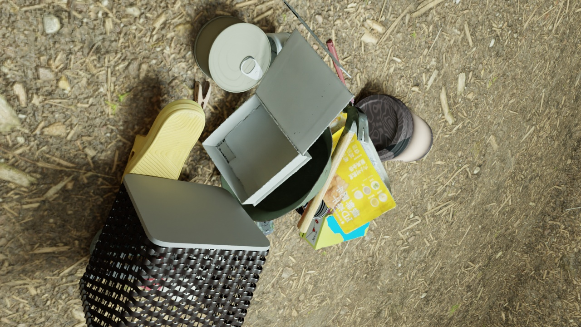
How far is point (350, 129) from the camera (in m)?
0.954
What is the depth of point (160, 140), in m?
0.746
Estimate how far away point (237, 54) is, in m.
0.744
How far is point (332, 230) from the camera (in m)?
1.202
